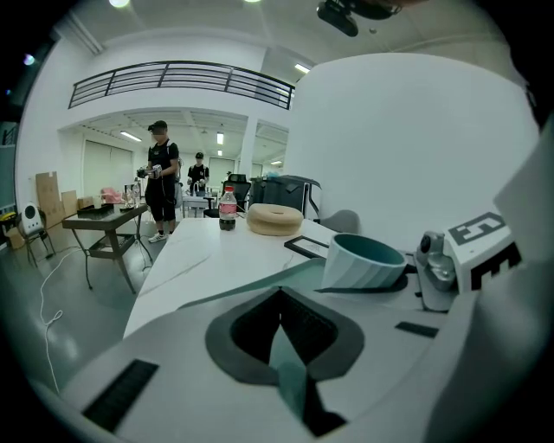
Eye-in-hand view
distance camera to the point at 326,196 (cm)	173
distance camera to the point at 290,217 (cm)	49
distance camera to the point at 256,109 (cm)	225
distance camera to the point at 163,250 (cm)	27
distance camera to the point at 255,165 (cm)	563
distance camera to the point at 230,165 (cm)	520
